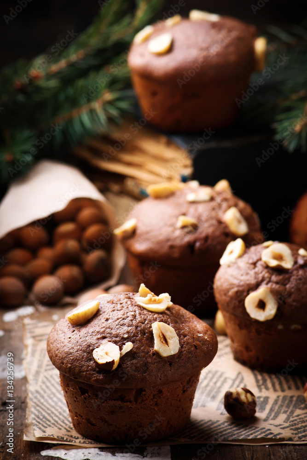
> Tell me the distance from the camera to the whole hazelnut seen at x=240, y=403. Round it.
0.34 meters.
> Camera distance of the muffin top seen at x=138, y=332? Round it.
0.32 meters.
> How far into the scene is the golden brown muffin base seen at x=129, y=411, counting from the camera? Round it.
0.32 meters.
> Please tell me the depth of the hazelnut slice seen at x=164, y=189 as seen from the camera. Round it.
0.44 meters.
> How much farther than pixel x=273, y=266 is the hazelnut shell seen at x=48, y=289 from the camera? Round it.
0.09 meters.
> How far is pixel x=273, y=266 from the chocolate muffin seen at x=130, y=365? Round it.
0.09 meters.
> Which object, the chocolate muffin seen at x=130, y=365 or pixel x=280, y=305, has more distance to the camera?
Pixel x=280, y=305.
